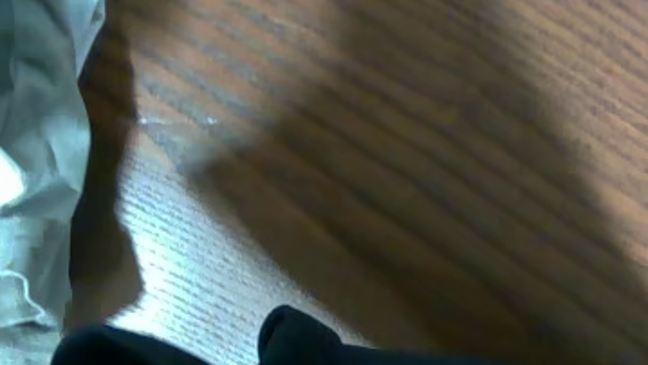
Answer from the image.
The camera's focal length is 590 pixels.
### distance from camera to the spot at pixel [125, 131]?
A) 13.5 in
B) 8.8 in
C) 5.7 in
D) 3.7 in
B) 8.8 in

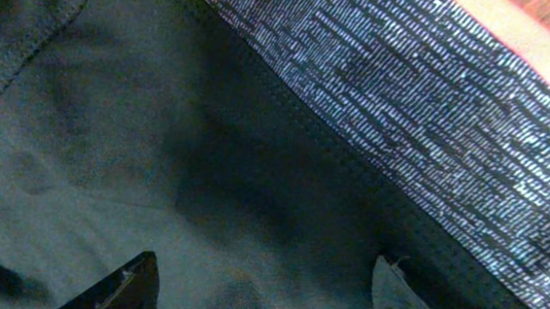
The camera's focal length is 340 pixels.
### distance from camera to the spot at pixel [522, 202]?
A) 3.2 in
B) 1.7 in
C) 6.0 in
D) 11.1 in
A) 3.2 in

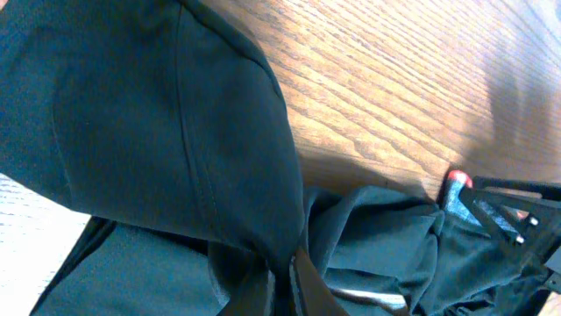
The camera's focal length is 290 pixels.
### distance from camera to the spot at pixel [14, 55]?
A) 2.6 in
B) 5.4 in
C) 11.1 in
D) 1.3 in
B) 5.4 in

